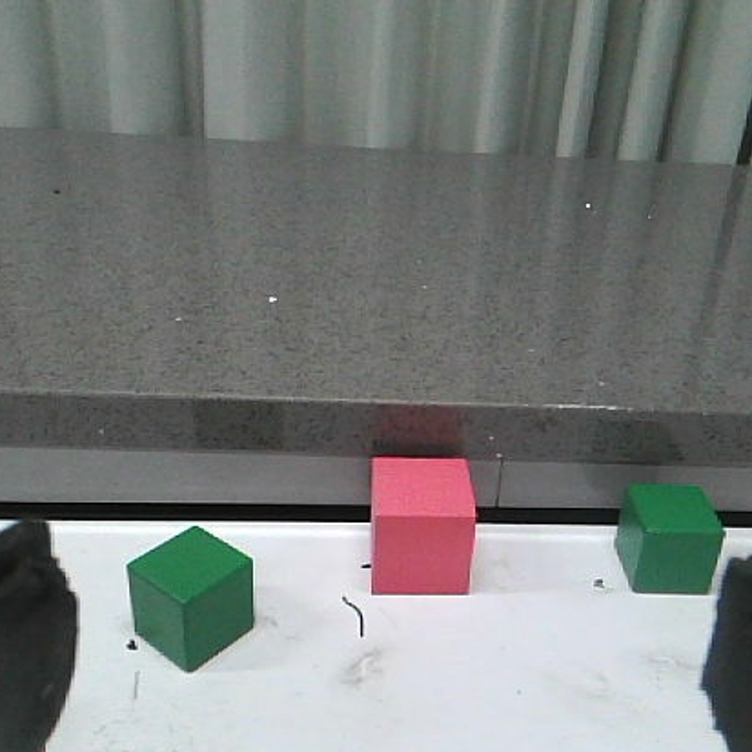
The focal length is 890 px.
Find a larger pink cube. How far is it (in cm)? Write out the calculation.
Pixel: (421, 496)
Edge pixels: (423, 459), (423, 592)
Apparent size = 592 − 459 = 133 px
Physical size ≈ 8.0 cm
Distance from the camera = focal length × physical size / apparent size = 890 × 8.0 / 133 = 53.5 cm
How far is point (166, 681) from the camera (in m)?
0.468
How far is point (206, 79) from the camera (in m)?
1.076
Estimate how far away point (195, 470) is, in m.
0.574
